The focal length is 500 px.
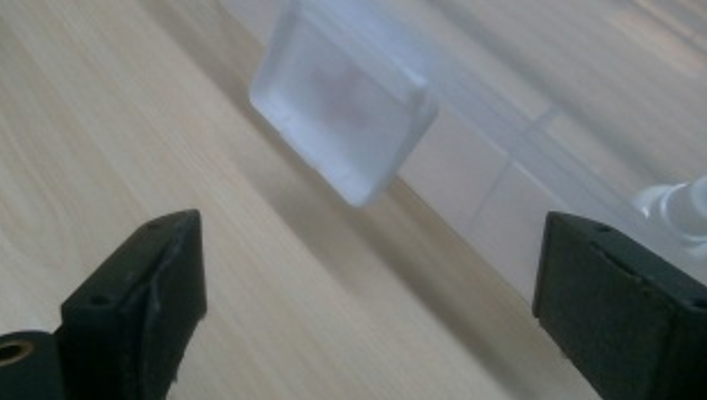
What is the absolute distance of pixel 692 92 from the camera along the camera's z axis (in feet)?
0.843

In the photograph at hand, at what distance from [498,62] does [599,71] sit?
50 millimetres

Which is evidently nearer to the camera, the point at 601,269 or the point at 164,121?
the point at 601,269

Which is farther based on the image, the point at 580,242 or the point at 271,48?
the point at 271,48

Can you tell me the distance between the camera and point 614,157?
0.245 m

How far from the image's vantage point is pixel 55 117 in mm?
255

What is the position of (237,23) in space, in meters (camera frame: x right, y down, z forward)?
(-0.066, -0.099, 0.276)

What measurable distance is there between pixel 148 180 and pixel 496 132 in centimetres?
16.9

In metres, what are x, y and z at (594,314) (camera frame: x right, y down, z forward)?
(0.040, 0.019, 0.085)

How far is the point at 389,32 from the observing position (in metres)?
0.151

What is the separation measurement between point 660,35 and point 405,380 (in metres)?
0.223

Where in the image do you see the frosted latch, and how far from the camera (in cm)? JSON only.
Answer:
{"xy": [344, 114], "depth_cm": 18.0}

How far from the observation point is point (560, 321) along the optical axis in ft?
0.311

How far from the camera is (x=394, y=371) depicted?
0.209 meters

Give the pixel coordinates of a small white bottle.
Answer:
(701,207)

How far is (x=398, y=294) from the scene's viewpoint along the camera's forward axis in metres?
0.221

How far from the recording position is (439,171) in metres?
0.207

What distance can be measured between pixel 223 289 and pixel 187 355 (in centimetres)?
3.2

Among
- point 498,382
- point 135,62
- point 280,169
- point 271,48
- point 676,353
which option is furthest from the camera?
point 135,62
